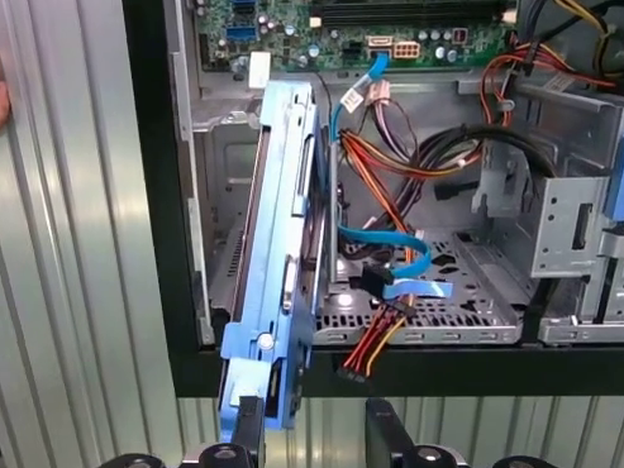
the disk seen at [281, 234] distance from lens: 20.8 centimeters
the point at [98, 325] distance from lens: 50.1 centimeters
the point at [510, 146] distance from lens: 37.6 centimeters
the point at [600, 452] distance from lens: 56.3 centimeters
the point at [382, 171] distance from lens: 39.2 centimeters
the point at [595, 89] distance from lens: 36.8 centimeters
